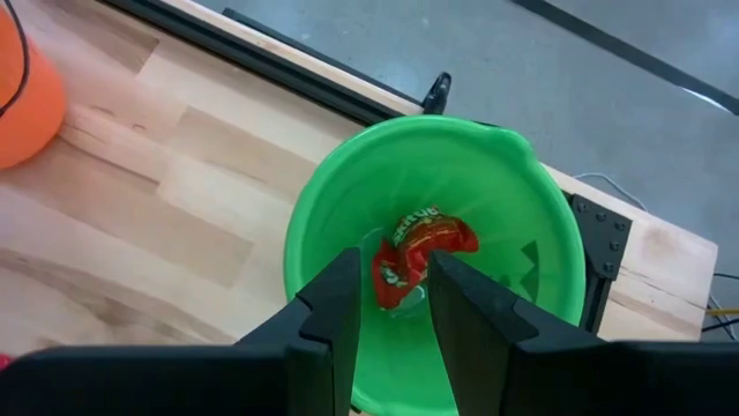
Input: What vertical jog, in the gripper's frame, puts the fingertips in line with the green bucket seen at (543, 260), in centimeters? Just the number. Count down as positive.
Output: +5.9
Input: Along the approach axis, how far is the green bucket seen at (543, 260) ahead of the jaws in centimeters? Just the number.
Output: 11.2
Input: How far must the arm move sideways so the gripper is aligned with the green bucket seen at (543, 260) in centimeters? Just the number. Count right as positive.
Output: +9.9
